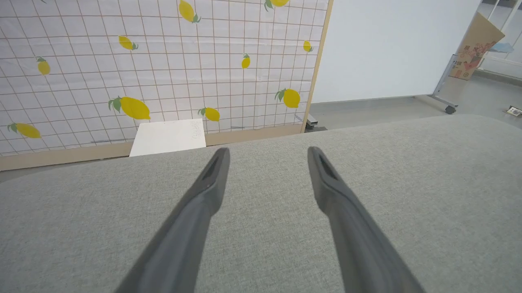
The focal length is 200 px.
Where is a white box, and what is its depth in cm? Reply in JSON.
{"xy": [169, 136], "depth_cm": 62.4}
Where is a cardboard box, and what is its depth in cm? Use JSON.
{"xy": [475, 45], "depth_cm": 163.4}
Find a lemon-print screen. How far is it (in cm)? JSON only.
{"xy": [155, 61], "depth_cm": 57.3}
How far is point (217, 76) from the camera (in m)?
0.650
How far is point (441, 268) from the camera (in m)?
0.154
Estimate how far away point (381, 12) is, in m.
0.862
